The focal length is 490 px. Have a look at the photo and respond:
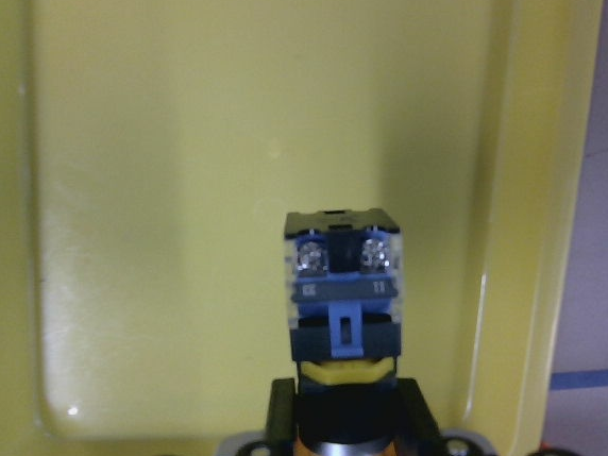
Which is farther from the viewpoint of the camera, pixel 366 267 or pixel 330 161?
pixel 330 161

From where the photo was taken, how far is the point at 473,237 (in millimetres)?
222

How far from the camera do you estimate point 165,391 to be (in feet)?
0.742

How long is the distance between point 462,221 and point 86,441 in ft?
0.654

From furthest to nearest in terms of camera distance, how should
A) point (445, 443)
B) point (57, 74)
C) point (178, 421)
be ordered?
point (178, 421) → point (57, 74) → point (445, 443)

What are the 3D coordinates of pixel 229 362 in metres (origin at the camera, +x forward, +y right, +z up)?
(0.227, -0.034, -0.062)

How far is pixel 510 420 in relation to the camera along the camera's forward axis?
229mm

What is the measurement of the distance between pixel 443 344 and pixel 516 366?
0.033m

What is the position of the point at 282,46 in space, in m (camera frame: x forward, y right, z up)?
(0.201, -0.009, 0.075)

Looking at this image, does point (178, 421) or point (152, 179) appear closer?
point (152, 179)

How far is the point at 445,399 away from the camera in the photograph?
0.238 metres

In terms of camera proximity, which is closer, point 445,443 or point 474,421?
point 445,443

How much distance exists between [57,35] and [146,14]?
3.5cm

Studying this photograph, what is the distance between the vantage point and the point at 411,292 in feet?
0.754

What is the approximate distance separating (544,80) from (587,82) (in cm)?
2.1

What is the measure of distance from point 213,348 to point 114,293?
0.050 m

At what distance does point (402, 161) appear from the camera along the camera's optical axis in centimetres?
21.7

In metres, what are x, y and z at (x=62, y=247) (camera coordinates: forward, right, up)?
(0.208, -0.102, -0.008)

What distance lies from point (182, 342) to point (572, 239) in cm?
19.3

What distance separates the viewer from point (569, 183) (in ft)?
0.688

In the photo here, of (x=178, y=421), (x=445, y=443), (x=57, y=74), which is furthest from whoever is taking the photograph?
(x=178, y=421)

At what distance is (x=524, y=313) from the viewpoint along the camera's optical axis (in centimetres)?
21.9

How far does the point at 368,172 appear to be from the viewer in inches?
8.51
